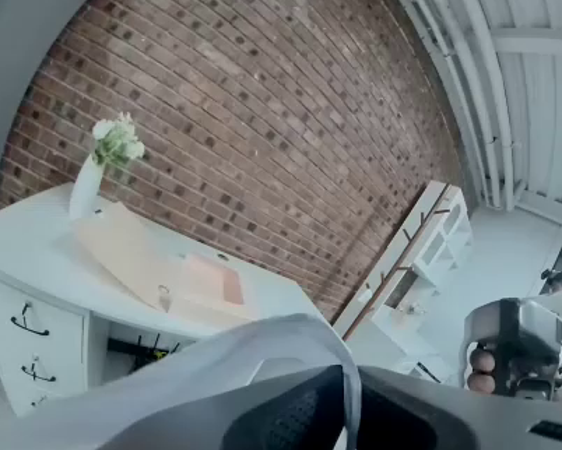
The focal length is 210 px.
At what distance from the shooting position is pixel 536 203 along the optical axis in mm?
1252

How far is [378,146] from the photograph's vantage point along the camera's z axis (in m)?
1.19

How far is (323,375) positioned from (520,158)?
266.8cm

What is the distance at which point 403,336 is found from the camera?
120.1 cm

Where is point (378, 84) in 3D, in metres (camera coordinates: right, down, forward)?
(0.503, -0.843, 1.060)

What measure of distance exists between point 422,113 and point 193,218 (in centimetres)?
157.7

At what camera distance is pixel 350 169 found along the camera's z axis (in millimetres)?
1181

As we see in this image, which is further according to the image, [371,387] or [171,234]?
[171,234]

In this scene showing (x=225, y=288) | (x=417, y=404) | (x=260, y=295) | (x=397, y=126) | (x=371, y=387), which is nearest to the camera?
(x=417, y=404)

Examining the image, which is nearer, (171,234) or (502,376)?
(502,376)

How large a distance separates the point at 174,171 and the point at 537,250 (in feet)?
9.71

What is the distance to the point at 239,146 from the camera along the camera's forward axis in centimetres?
95.3

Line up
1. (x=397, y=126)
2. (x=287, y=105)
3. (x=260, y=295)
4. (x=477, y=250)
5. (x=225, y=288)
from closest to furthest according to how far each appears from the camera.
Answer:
(x=225, y=288)
(x=260, y=295)
(x=287, y=105)
(x=397, y=126)
(x=477, y=250)

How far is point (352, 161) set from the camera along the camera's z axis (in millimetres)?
1168

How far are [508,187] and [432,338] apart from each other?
172.8cm

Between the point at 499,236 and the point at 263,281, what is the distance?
243.9 centimetres

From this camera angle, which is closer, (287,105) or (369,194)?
(287,105)

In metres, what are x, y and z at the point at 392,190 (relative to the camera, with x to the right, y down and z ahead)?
(0.753, -0.263, 1.341)

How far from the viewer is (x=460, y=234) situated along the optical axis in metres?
1.37

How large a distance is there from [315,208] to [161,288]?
854 millimetres

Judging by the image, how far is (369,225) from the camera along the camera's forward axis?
1.36 metres

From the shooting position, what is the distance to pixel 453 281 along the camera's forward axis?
5.494ft

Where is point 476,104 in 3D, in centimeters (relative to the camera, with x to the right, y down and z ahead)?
(129.8, -96.4, 104.0)
